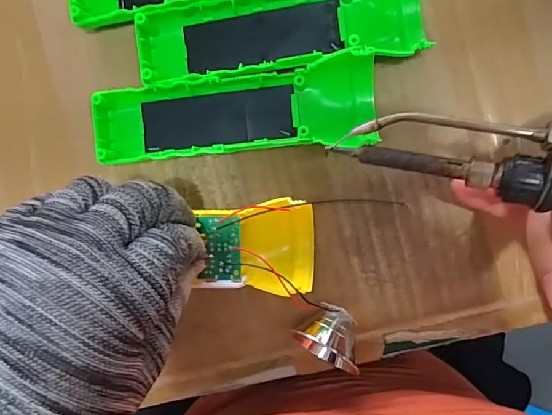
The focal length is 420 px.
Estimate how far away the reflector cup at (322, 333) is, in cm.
23.8
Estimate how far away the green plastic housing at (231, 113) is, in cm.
24.2
